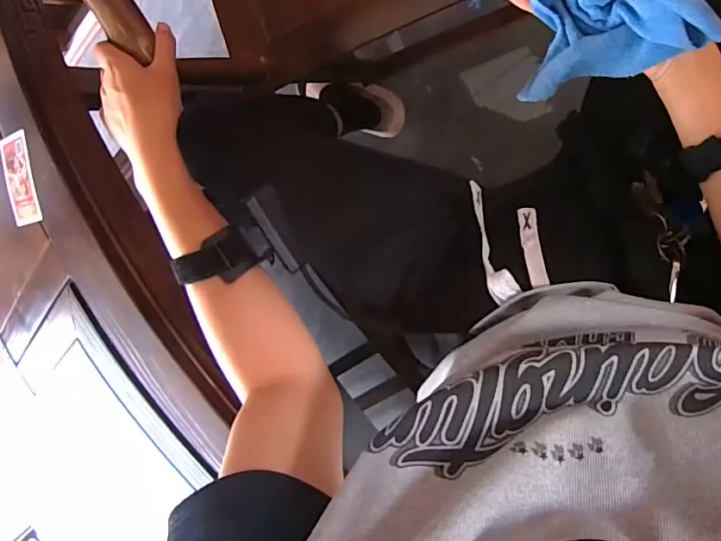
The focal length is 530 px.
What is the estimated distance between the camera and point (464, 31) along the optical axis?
34.40 inches

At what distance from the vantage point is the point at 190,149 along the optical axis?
0.691 m

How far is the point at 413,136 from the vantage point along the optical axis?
1.001 meters

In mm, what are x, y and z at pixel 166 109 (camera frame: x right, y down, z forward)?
(-155, -116, 379)

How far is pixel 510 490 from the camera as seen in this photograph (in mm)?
197

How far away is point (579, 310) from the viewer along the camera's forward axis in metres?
0.311

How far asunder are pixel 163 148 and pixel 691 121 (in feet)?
1.269

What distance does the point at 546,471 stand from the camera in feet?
0.671

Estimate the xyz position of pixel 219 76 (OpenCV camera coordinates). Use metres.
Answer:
(-0.187, -0.233, 0.623)

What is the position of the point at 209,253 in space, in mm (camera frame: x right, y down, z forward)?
(-110, -9, 376)

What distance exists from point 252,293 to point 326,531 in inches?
7.99

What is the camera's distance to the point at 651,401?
210 millimetres

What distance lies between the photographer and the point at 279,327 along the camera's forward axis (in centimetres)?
38.2

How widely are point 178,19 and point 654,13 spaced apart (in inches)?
43.81

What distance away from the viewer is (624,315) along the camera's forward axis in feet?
0.971
